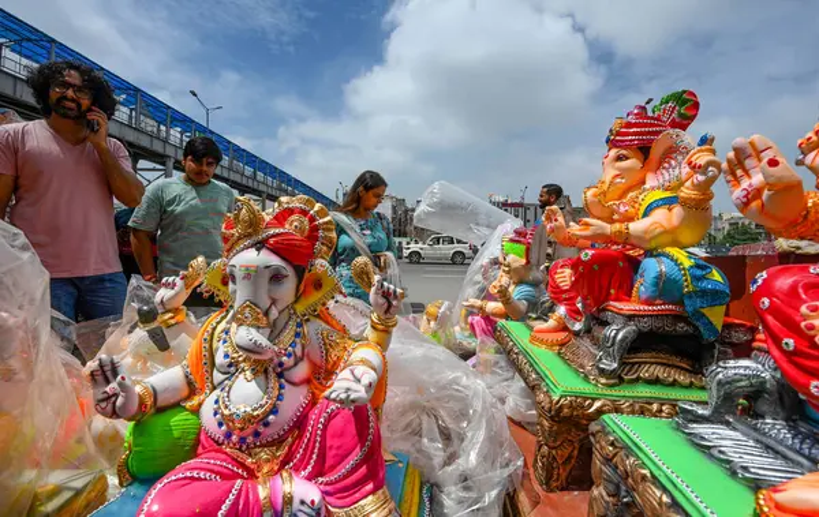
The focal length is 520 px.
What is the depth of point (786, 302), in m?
0.72
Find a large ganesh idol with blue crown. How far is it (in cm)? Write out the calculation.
Pixel: (642, 259)
Opposite edges: (625, 379), (666, 96)
Apparent size = √((666 - 625)² + (379 - 96)²) = 286 px
True size ≈ 66.1 cm
Distance from the camera = focal length × true size / apparent size = 520 × 66.1 / 286 = 120.2 cm
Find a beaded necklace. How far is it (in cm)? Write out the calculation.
Pixel: (253, 367)
Opposite edges: (227, 439), (294, 318)
Apparent size = √((294 - 227)² + (439 - 318)²) = 138 px
True size ≈ 23.6 cm
Distance from the camera = focal length × true size / apparent size = 520 × 23.6 / 138 = 88.9 cm
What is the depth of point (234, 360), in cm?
91.5
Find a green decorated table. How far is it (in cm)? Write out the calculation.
Pixel: (578, 407)
Opposite edges: (496, 336), (668, 418)
Apparent size = √((668 - 496)² + (418 - 336)²) = 191 px
True size ≈ 41.5 cm
Distance from the camera = focal length × true size / apparent size = 520 × 41.5 / 191 = 113.0 cm
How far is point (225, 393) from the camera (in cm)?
90.2
